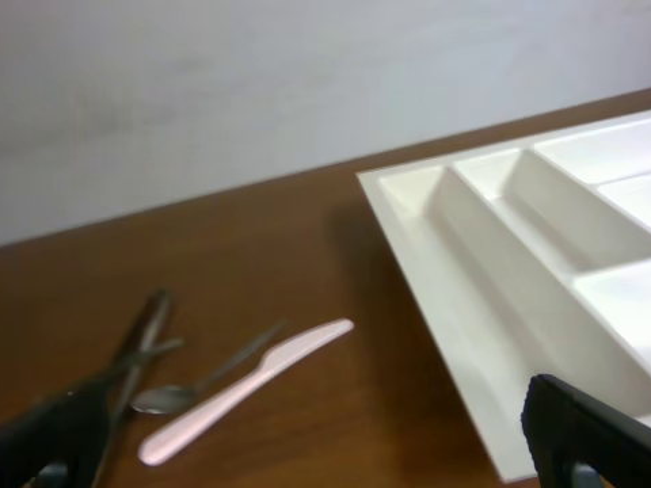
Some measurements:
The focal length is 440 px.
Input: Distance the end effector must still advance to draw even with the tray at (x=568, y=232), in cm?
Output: That'd be 28.2 centimeters.
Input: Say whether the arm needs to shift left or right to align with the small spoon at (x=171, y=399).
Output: Easy: left.
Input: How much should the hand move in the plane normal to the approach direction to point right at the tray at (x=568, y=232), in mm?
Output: The in-plane displacement from the gripper axis to the tray at (x=568, y=232) amounts to 221 millimeters to the right and 88 millimeters down.
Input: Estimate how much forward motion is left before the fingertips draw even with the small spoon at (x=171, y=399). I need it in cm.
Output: Around 16.6 centimeters to go.
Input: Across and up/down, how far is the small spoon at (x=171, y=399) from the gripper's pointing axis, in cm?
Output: Move the gripper 10.6 centimeters to the left and 16.8 centimeters down.
